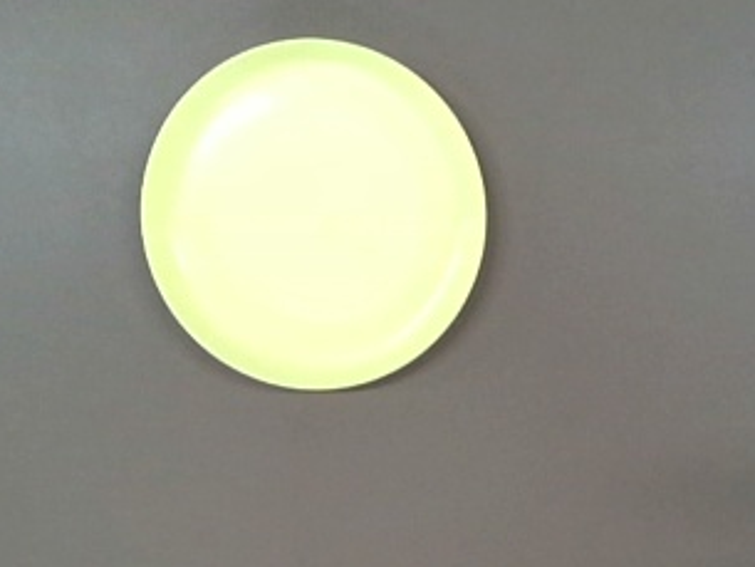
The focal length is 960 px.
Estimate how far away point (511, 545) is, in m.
0.558
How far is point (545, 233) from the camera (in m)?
0.529
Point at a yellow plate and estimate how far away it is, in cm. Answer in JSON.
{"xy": [315, 216], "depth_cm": 52.0}
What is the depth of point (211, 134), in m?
0.510
